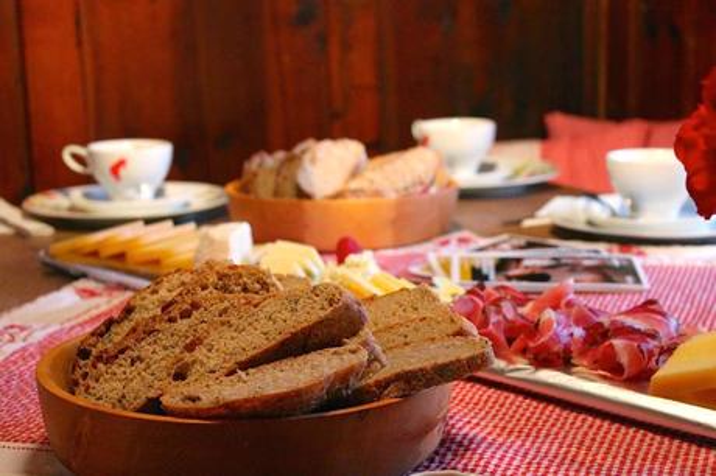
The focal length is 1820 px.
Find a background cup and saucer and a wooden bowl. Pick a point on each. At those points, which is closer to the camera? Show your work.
Background cup and saucer: at (123, 175), depth ≈ 175.6 cm
Wooden bowl: at (346, 218), depth ≈ 158.6 cm
Compare the depths: 158.6 < 175.6
Closer: wooden bowl
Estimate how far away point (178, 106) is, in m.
2.206
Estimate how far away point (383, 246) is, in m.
1.603
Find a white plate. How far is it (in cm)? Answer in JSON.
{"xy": [120, 210], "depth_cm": 173.3}
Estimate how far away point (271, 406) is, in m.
1.030
